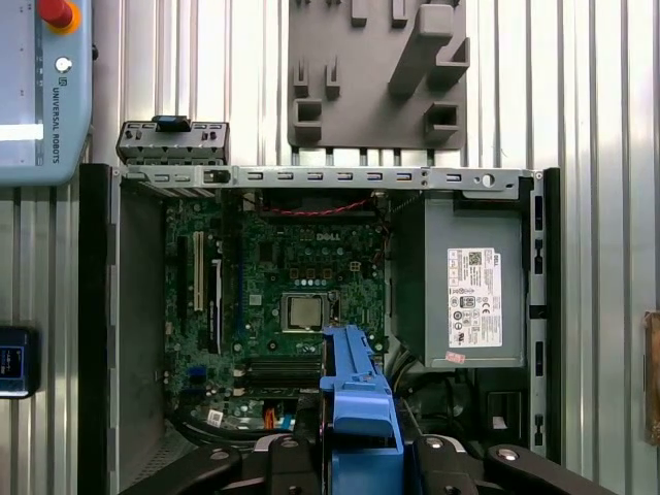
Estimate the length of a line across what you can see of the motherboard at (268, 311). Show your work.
Real size ≈ 24.0 cm
Edges: (166, 311), (384, 311)
Size in pixels = 384 - 166 = 218 px
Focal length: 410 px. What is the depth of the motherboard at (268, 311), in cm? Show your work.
Depth = focal length × real size / size in pixels = 410 × 24.0 / 218 = 45.1 cm
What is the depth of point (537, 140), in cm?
48.5
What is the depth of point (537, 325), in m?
0.31
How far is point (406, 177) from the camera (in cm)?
30.2
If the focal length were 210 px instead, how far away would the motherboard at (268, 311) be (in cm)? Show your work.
Depth = focal length × real size / size in pixels = 210 × 24.0 / 218 = 23.1 cm
